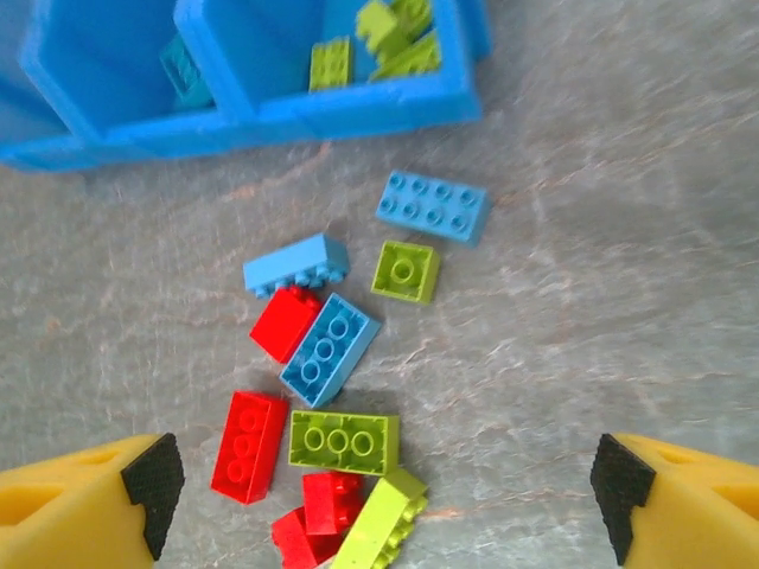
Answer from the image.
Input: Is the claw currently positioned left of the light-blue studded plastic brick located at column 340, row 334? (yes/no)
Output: no
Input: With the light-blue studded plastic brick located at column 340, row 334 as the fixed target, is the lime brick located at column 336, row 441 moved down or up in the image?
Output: up
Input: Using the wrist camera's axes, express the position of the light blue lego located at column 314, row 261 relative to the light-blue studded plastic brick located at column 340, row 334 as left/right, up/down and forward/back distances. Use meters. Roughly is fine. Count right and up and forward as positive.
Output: -0.02, +0.05, +0.00
